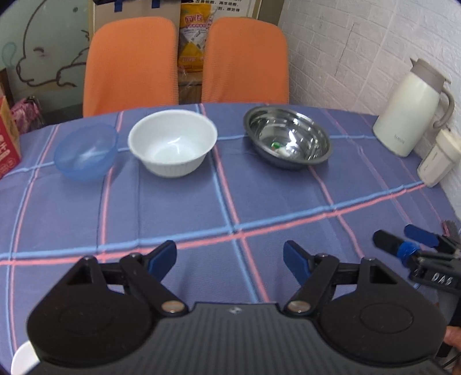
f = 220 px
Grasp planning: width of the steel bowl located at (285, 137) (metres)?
Around 0.134 m, I'd say.
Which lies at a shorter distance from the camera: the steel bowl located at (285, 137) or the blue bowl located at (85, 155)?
The blue bowl, I think.
